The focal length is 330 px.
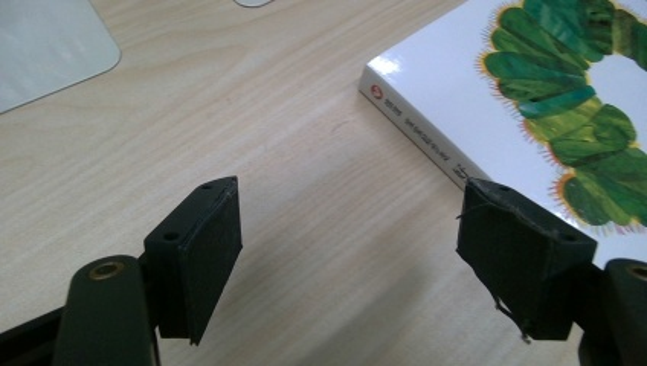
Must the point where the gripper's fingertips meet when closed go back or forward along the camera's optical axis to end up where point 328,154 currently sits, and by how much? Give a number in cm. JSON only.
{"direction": "forward", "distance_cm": 2.1}

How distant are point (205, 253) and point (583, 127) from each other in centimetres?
14.5

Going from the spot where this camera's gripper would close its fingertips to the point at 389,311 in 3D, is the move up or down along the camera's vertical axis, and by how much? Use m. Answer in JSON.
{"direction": "down", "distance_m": 0.036}

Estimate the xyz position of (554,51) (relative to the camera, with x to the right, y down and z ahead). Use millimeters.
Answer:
(101, -58, 144)

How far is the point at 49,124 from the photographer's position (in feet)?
0.427

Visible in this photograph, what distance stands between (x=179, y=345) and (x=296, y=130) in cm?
8.8

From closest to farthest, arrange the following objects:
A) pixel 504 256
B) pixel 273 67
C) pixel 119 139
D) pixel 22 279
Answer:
pixel 504 256, pixel 22 279, pixel 119 139, pixel 273 67

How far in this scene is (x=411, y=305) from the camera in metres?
0.113

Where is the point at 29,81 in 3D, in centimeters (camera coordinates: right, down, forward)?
(-12.3, -4.2, 13.7)

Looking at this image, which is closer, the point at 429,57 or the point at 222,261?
the point at 222,261

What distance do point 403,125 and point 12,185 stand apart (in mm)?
149

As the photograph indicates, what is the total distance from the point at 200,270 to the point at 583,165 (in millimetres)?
136

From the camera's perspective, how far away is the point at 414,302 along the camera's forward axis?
0.372ft

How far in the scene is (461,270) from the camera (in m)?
0.119

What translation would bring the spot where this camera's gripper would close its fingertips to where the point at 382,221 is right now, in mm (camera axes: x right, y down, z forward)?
(12, 7, 11)

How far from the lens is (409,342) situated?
10.8 centimetres

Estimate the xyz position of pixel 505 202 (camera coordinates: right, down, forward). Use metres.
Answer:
(0.043, 0.004, 0.079)

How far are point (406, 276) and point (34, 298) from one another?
0.122m

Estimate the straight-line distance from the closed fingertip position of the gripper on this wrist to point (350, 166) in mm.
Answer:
24

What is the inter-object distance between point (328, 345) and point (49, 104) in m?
0.144

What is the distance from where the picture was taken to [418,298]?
0.114 m

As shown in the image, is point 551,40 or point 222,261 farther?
point 551,40

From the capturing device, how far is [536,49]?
0.144m

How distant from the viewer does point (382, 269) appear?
11.7 cm

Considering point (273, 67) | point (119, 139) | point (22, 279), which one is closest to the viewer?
point (22, 279)

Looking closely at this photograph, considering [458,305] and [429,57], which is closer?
[458,305]

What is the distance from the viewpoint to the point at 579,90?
0.136 m
